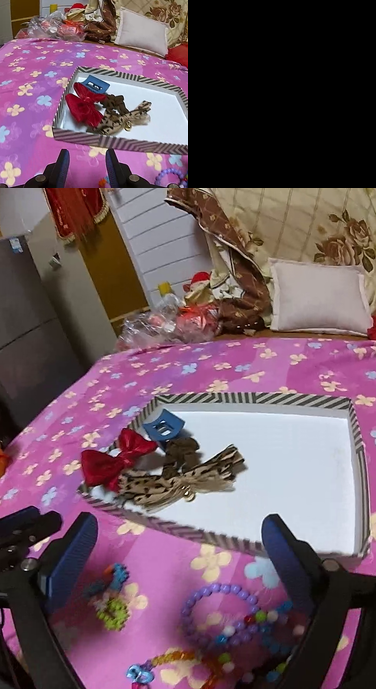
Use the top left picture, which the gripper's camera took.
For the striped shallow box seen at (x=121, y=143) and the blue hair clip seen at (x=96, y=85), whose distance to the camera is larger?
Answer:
That's the blue hair clip.
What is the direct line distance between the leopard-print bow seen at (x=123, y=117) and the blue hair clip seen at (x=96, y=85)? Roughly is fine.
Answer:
~0.12 m
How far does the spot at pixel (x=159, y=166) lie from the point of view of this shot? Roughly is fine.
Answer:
It's about 0.20 m away.
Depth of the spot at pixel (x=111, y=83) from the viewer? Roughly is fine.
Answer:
It's about 0.39 m away.
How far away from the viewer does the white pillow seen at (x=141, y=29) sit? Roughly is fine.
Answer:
Roughly 0.88 m.
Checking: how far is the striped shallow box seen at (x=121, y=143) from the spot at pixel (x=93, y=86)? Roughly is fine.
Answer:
approx 0.17 m
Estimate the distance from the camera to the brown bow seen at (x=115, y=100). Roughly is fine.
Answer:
Close to 0.29 m.
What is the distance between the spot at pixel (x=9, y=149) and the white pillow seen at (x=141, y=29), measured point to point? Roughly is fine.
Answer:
Approximately 1.03 m.
